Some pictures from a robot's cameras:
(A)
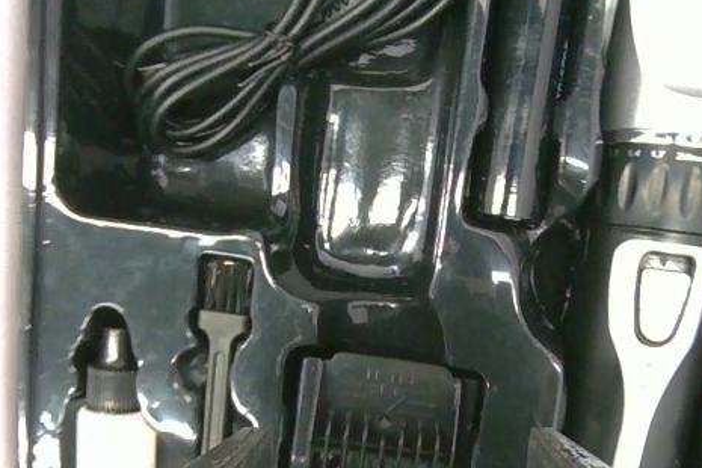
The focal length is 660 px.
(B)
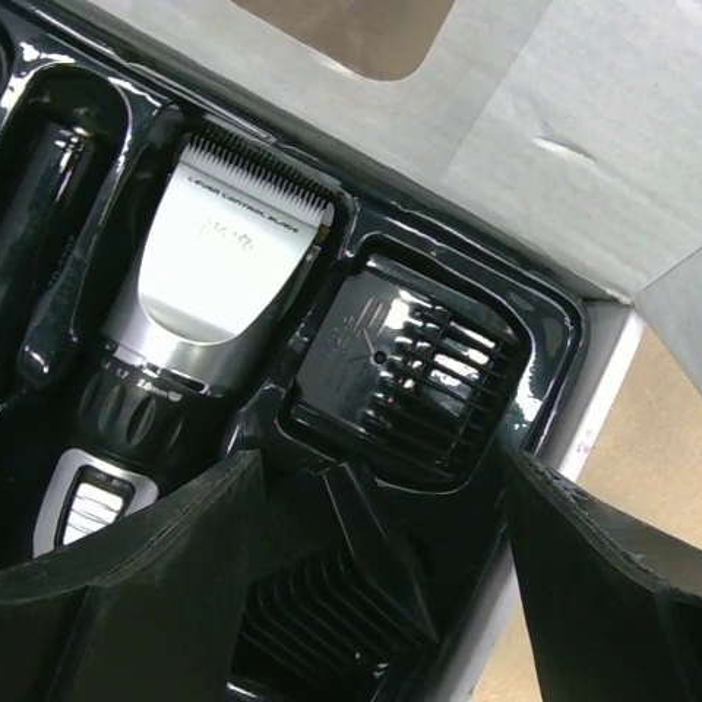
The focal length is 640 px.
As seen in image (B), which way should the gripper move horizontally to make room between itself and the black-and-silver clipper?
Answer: Right.
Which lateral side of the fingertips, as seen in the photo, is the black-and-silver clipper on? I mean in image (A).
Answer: Right.
